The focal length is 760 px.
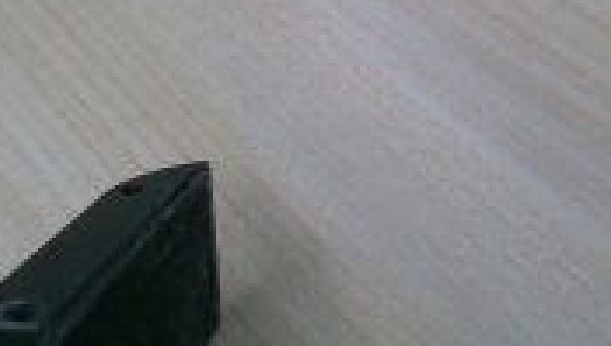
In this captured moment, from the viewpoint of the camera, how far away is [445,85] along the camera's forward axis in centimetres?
11.9

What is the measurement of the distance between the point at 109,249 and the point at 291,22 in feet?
0.22

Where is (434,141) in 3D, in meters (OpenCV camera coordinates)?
(0.020, -0.005, 0.114)

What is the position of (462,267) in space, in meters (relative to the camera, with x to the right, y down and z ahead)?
(0.022, 0.013, 0.105)

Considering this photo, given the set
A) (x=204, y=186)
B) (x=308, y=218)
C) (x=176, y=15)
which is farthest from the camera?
(x=176, y=15)

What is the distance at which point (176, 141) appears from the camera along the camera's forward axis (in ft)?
0.40

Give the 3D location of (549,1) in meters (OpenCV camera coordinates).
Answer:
(0.041, -0.029, 0.123)

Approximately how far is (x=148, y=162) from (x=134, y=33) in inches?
0.99

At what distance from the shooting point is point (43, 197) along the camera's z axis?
120 millimetres

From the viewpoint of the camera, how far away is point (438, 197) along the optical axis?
0.11 metres

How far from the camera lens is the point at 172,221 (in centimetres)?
8.0

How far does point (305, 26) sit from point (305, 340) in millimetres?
53

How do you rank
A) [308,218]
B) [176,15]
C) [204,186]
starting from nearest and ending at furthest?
[204,186] → [308,218] → [176,15]

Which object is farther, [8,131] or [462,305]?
[8,131]

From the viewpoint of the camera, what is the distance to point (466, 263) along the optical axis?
105mm

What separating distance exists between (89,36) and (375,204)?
0.188ft

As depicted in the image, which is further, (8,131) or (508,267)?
(8,131)

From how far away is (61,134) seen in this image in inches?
4.91

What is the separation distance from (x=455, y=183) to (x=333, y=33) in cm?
3.4

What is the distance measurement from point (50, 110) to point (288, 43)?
3.8cm

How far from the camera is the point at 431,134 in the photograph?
11.5 cm

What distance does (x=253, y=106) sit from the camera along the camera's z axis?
0.400ft
